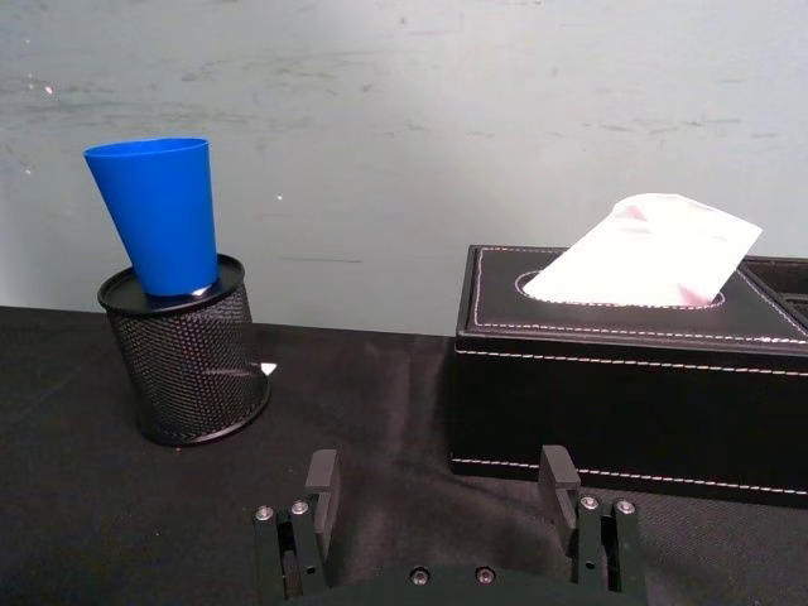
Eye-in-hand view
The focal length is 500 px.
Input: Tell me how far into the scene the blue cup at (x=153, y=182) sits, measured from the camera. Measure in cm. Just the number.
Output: 25.3
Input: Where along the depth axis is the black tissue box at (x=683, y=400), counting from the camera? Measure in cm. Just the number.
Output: 24.1
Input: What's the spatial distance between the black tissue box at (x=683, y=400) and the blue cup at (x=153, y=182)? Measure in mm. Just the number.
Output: 287
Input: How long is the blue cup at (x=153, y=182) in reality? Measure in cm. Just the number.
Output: 9.2
